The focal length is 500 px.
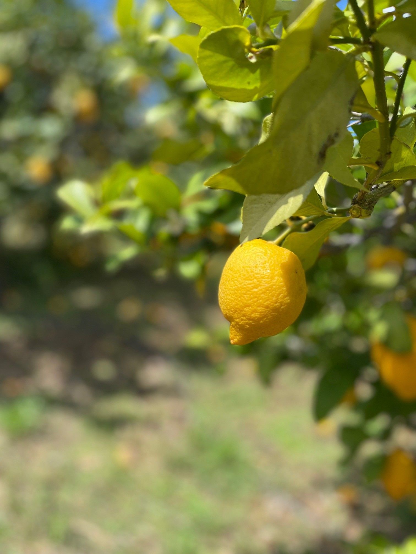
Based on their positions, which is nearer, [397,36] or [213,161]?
[397,36]

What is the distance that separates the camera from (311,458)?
1.94m

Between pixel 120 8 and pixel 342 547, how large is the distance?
146cm

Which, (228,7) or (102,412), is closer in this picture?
(228,7)

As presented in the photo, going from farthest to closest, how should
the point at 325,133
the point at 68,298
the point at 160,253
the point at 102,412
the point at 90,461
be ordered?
the point at 68,298, the point at 102,412, the point at 90,461, the point at 160,253, the point at 325,133

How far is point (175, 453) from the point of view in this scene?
6.30 feet

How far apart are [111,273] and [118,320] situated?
28.5 inches

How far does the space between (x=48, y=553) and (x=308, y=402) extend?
1.37 m

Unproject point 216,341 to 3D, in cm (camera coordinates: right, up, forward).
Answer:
(2, -18, 142)

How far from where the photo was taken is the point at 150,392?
7.80ft

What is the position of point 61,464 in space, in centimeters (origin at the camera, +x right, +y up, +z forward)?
(-52, -66, 176)

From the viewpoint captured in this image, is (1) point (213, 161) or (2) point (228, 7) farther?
(1) point (213, 161)

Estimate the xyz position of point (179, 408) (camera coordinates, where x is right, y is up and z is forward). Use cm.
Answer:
(-13, -60, 226)

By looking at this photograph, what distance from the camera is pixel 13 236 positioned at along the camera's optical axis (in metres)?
3.84

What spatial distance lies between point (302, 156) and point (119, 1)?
0.59m

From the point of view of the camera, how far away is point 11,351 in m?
2.51

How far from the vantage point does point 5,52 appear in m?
2.67

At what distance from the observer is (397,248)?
901 mm

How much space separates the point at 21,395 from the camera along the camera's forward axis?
214cm

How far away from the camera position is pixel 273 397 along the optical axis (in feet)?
7.81

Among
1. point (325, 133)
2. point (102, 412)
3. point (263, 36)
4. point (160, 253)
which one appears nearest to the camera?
point (325, 133)

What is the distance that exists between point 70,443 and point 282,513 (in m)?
0.82

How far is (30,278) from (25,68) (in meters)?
1.38
